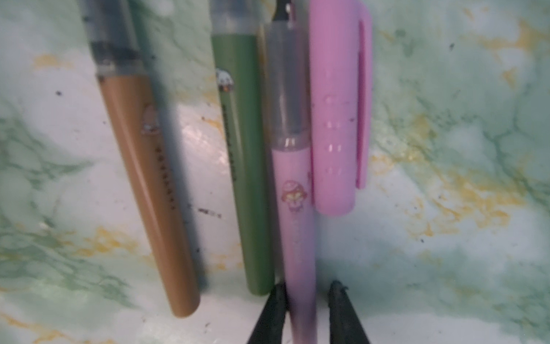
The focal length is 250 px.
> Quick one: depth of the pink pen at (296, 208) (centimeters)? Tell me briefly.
Depth: 7.5 centimetres.
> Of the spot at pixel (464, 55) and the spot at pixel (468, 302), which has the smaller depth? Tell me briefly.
The closer one is the spot at pixel (464, 55).
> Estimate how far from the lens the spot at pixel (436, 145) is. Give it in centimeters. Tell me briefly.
Its depth is about 7.2 centimetres.
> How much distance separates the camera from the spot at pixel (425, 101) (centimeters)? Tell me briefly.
Roughly 6.8 centimetres.
